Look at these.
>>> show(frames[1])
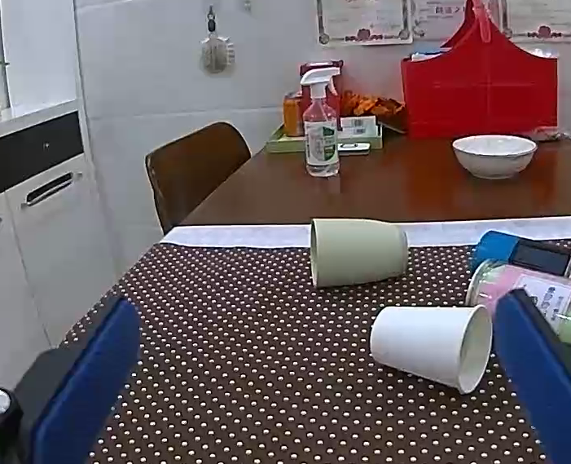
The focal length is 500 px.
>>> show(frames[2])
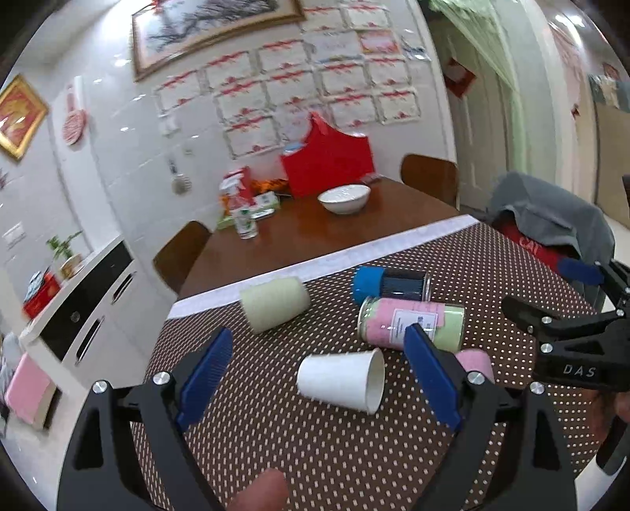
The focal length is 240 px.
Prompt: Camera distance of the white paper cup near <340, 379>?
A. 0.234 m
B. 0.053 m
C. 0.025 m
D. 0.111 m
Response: A

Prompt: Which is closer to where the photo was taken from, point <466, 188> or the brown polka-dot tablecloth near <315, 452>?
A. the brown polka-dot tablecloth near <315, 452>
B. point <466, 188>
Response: A

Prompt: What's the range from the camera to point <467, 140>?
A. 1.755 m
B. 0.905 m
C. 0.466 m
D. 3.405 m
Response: A

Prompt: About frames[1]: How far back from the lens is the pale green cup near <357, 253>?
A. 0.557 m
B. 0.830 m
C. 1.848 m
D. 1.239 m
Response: A

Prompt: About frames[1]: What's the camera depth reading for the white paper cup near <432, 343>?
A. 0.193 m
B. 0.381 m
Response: B

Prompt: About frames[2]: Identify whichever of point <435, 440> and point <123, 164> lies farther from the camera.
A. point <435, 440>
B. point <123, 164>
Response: B

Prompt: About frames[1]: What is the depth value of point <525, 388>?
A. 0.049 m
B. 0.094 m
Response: B

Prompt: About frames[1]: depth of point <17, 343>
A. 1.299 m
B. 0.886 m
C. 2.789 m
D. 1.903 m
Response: A

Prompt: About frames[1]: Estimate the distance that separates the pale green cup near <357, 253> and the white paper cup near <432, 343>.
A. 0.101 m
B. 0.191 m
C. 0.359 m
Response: B

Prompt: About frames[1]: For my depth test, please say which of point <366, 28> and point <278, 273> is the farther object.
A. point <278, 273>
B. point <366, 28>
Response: B

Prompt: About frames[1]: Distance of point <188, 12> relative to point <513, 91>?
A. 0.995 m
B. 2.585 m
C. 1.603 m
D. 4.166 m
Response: A

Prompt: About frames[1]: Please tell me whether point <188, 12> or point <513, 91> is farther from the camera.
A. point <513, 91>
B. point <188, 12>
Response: B

